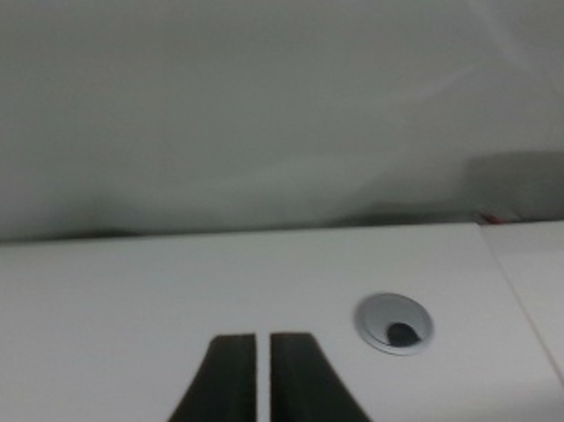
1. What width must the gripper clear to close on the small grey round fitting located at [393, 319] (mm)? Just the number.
53
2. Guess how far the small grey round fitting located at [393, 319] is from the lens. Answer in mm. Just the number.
555
